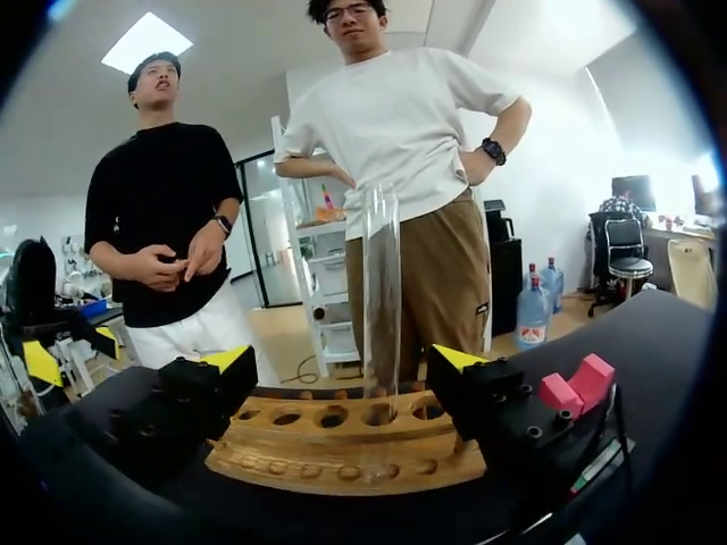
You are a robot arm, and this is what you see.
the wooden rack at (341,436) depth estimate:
0.108 m.
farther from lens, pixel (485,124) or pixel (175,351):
Pixel (485,124).
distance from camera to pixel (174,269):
0.373 m.
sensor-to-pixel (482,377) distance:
0.062 m.
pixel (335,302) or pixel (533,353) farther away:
Pixel (335,302).
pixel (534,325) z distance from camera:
1.121 m.
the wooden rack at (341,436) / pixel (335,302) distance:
1.272 m.
